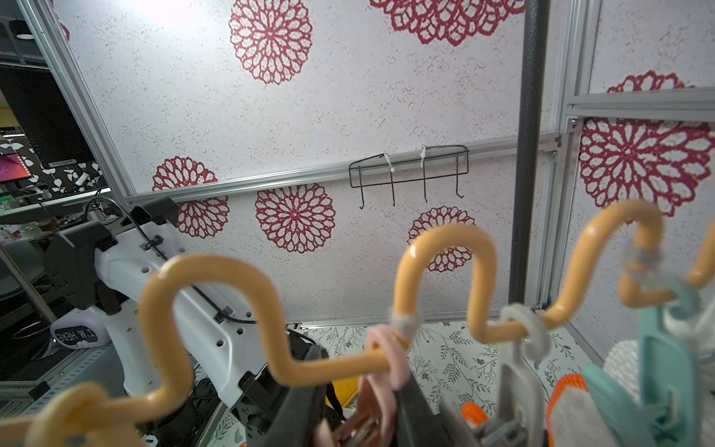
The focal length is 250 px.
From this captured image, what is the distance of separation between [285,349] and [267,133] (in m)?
0.58

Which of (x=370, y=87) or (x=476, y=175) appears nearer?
(x=370, y=87)

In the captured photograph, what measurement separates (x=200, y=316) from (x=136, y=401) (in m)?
0.20

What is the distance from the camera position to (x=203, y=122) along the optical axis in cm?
58.2

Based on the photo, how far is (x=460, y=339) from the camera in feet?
1.82

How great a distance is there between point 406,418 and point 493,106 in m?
0.58

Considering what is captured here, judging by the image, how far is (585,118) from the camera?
46.4 centimetres

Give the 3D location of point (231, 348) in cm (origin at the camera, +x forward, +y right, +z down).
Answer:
(24.2, -12.0, 11.7)

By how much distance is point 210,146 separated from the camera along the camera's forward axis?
60.0 centimetres

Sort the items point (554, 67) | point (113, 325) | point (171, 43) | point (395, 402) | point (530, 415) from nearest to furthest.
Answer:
point (395, 402)
point (530, 415)
point (113, 325)
point (554, 67)
point (171, 43)

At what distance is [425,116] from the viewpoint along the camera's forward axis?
0.53m

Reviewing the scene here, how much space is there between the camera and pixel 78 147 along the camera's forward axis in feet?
2.18

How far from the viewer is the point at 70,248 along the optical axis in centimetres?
23.6

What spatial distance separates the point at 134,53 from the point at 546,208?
96.3cm

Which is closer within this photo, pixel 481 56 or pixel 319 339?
pixel 481 56

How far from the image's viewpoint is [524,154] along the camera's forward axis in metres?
0.23

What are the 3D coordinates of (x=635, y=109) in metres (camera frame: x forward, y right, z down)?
(0.342, 0.386, -0.140)

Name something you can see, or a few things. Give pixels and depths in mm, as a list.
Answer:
- pink peg (377, 371): 76 mm
